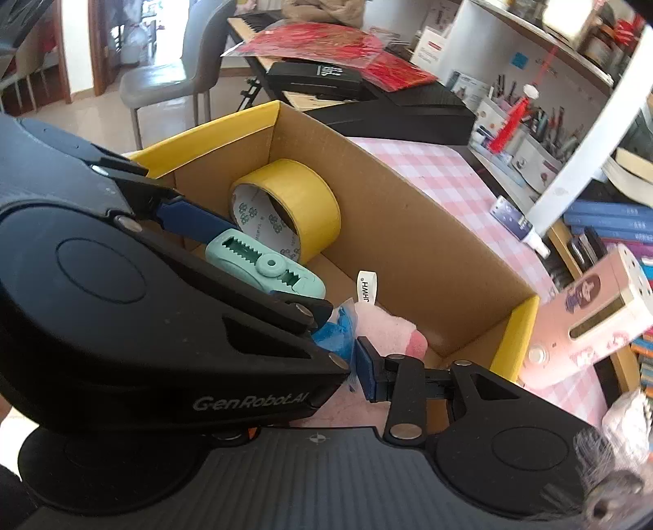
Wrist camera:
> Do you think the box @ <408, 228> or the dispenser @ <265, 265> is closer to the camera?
the dispenser
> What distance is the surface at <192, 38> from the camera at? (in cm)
96.2 cm
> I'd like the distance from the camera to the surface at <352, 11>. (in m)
0.644 m
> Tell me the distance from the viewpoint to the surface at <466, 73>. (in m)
0.544 m
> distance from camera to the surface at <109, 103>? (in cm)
166.2 cm
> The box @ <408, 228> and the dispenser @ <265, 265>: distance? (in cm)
10.3 cm
